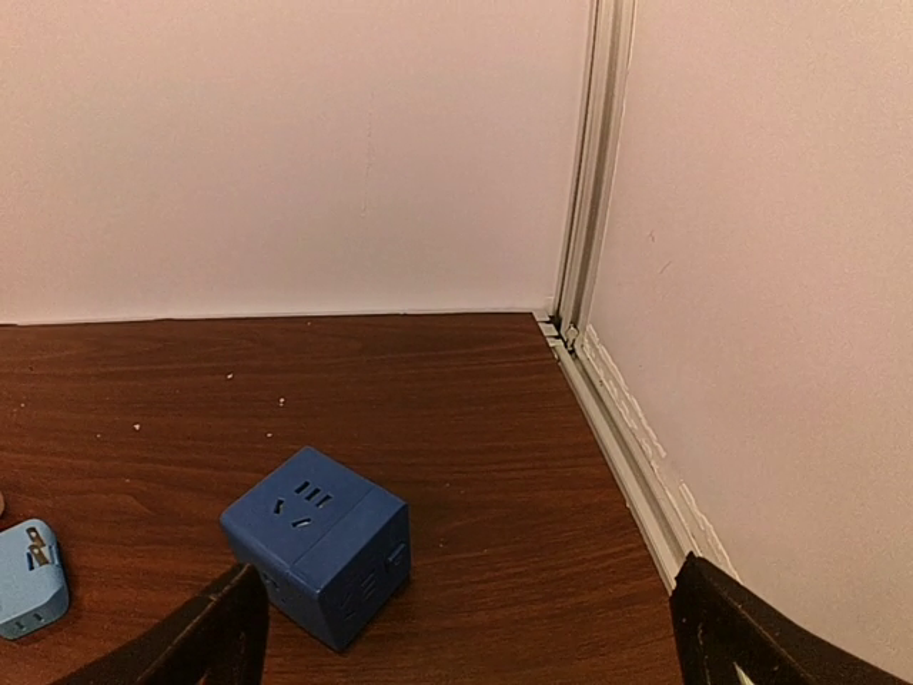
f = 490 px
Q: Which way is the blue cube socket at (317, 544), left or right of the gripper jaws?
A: left
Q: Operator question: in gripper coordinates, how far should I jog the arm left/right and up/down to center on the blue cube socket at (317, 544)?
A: left 5.8 cm / down 5.2 cm
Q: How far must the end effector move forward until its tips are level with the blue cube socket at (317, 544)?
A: 6.0 cm
